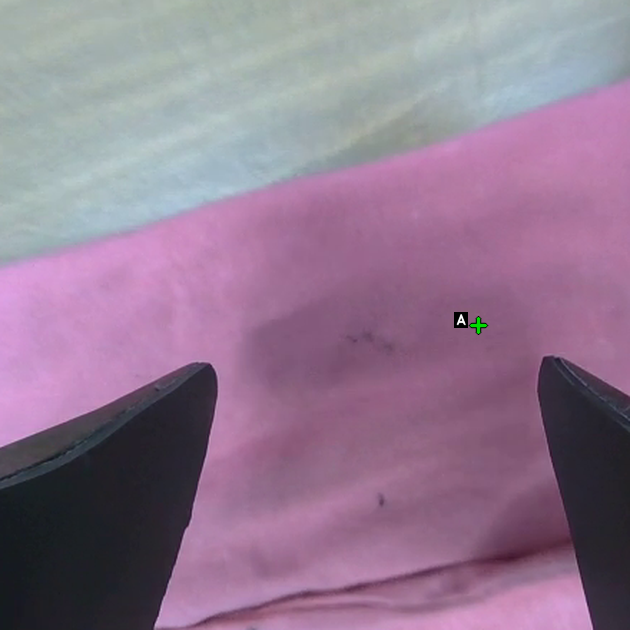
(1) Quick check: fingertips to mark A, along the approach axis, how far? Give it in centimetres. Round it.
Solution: 2 centimetres.
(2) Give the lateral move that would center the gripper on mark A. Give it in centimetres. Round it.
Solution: Right: 3 centimetres.
